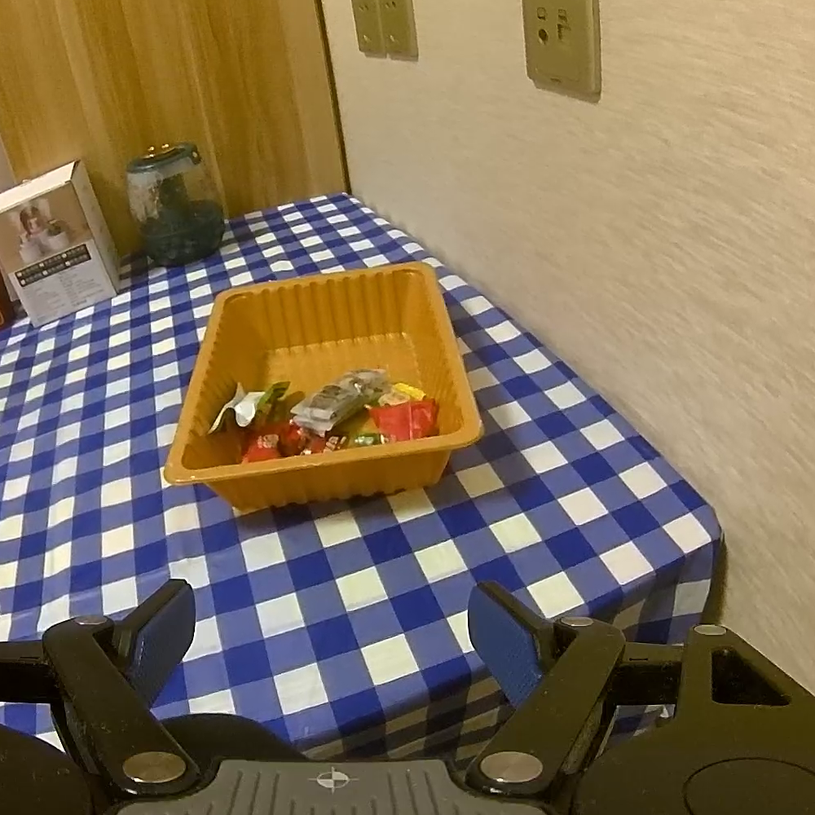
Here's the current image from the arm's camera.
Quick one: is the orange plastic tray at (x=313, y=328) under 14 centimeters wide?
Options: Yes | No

No

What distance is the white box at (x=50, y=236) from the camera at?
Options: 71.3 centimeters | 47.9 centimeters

71.3 centimeters

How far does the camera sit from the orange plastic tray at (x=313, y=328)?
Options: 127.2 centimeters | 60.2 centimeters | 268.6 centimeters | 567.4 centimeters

60.2 centimeters

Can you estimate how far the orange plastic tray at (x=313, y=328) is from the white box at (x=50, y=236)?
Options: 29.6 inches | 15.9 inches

15.9 inches

